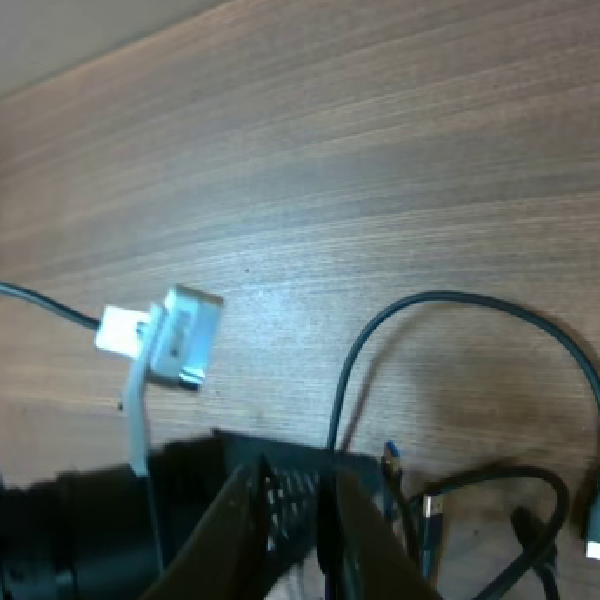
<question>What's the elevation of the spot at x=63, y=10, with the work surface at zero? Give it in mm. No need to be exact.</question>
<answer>roughly 64 mm</answer>
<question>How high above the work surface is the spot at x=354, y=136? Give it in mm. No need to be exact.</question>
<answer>roughly 0 mm</answer>
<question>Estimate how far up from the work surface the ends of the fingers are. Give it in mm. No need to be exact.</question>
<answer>roughly 257 mm</answer>
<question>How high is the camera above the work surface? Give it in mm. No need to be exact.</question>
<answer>roughly 341 mm</answer>
